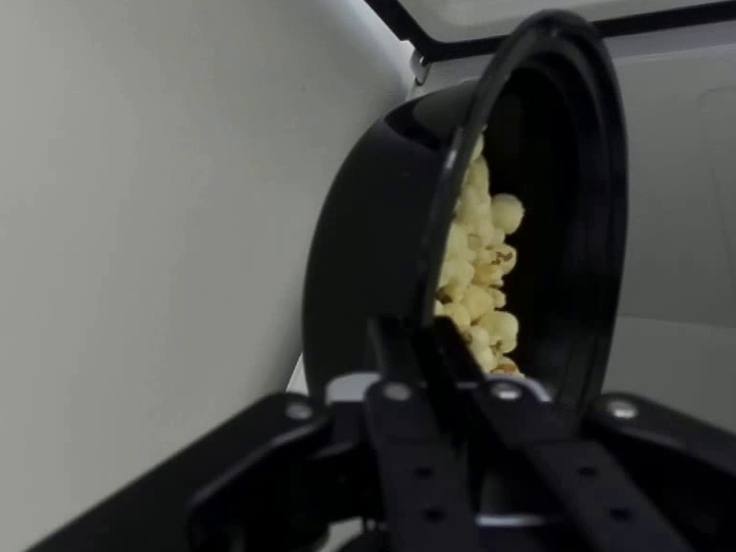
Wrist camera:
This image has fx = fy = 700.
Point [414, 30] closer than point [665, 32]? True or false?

false

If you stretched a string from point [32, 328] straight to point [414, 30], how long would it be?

The distance is about 32.0 centimetres.

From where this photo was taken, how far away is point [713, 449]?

Around 11.6 centimetres.

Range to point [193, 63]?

It's 35.4 centimetres away.

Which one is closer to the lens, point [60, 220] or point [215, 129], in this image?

Point [60, 220] is nearer the lens.

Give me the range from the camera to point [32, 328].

That's 29.0 centimetres.

